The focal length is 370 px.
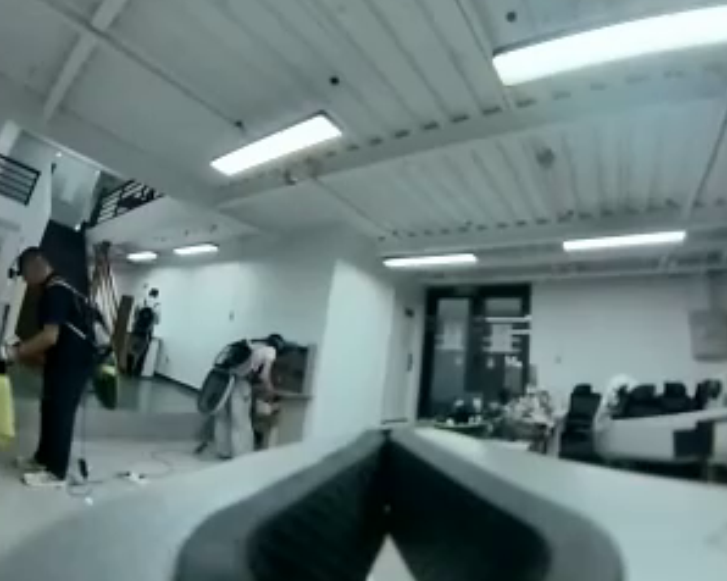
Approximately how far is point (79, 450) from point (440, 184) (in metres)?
4.279

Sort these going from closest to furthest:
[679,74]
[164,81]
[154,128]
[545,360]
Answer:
[679,74], [164,81], [154,128], [545,360]

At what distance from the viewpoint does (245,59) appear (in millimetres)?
2176

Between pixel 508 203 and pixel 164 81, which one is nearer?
pixel 164 81

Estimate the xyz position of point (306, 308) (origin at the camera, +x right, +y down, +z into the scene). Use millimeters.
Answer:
(-746, 244, 4770)

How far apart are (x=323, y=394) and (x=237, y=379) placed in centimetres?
122.2

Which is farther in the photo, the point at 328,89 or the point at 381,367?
the point at 381,367

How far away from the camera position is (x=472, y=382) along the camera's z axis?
5883mm

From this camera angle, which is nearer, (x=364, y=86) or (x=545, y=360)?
(x=364, y=86)

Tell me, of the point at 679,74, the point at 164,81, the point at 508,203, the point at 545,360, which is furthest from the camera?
the point at 545,360

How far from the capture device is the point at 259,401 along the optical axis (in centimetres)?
402.1

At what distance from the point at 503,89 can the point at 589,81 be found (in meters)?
0.581

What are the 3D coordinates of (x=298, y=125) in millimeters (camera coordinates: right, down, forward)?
(-423, -1063, 2212)

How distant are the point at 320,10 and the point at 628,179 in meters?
3.100

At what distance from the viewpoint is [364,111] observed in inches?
103.52

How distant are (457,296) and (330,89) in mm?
4570

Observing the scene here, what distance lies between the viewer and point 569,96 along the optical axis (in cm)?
212.1

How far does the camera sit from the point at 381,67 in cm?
216.4

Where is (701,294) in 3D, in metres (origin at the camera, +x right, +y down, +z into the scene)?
(5.017, 0.171, 4.341)

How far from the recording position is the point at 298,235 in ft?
16.813

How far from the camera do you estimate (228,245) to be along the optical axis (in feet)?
19.386

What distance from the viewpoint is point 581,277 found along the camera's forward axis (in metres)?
5.202

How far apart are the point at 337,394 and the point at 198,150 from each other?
3.356 meters
